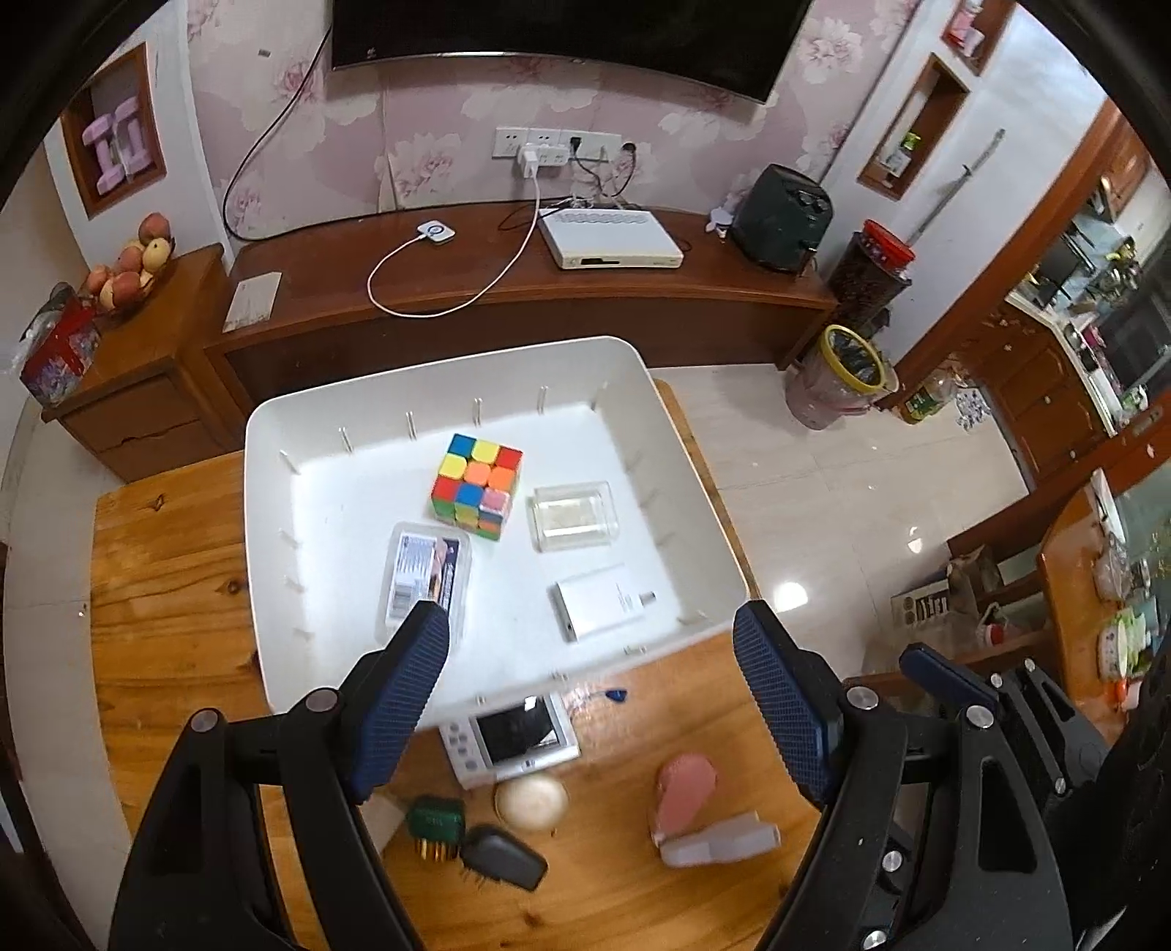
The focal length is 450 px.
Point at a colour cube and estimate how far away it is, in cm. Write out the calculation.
Pixel: (473, 490)
Endpoints: (438, 472), (512, 497)
Size in pixels = √((512 - 438)² + (497 - 472)²) = 78 px
Actual size ≈ 5.5 cm
Distance = focal length · actual size / size in pixels = 450 · 5.5 / 78 = 31.7 cm
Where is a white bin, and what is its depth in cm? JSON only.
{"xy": [327, 493], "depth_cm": 32.5}
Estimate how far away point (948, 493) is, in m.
1.44
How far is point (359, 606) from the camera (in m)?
0.29
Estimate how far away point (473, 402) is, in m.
0.35
